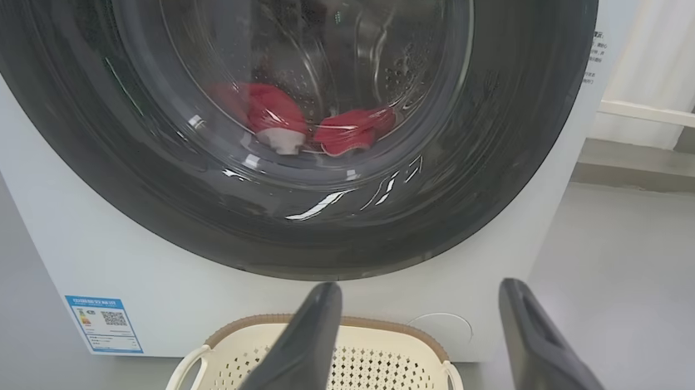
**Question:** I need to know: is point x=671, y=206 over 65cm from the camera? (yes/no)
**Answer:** Yes

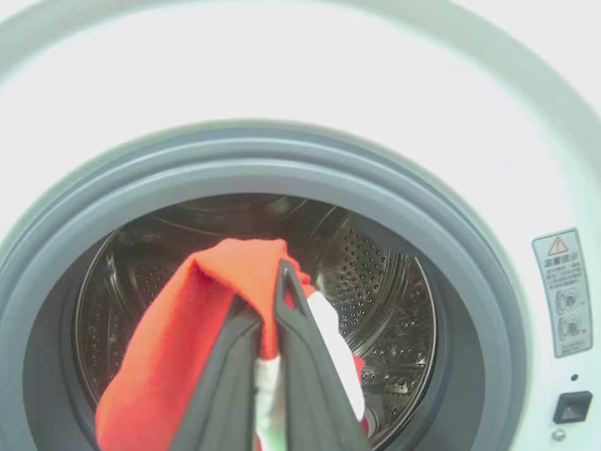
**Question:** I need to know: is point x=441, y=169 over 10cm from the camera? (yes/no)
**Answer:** Yes

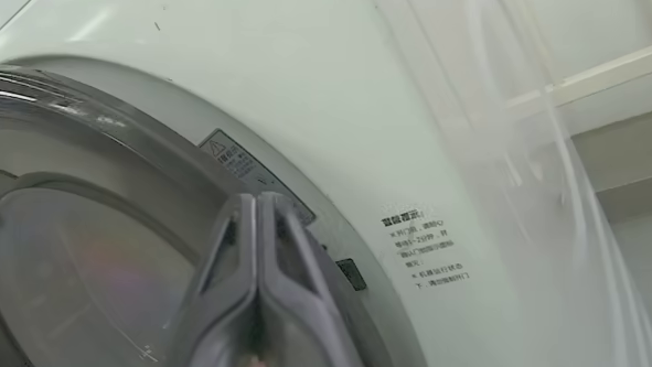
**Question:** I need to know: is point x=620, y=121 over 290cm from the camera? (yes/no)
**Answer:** No

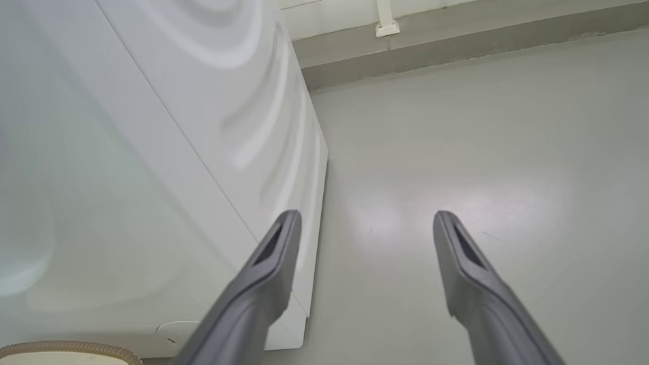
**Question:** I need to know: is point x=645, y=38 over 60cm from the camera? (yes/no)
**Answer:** Yes

